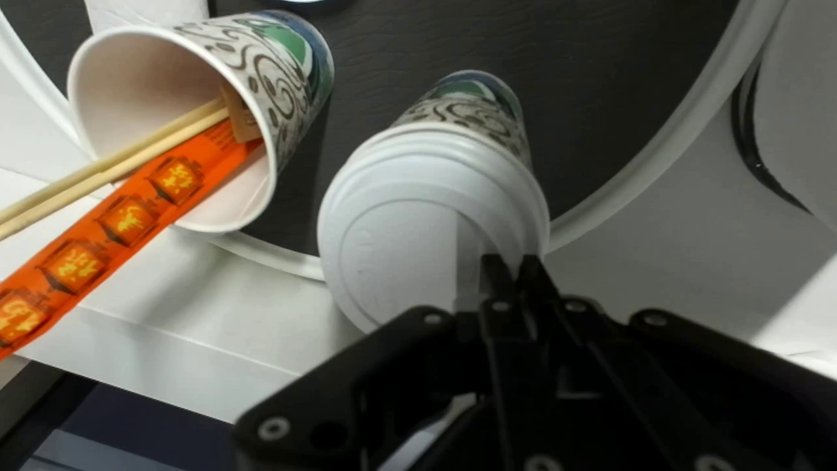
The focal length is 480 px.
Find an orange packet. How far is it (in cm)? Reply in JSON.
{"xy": [62, 273], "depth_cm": 19.0}
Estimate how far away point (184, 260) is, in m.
0.367
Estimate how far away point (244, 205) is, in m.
0.221
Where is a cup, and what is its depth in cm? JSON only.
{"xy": [149, 70], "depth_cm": 20.7}
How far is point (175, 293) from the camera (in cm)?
34.8
